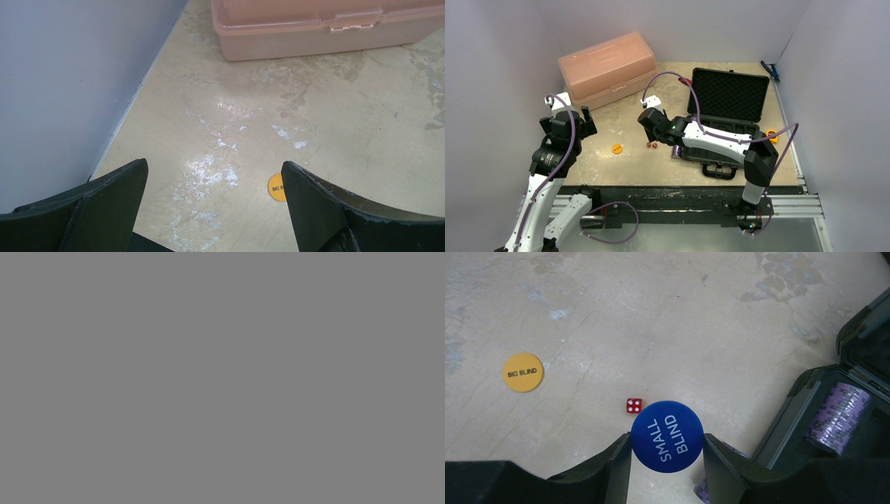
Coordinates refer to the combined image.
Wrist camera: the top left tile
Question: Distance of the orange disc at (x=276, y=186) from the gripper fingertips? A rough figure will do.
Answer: 27 centimeters, roughly.

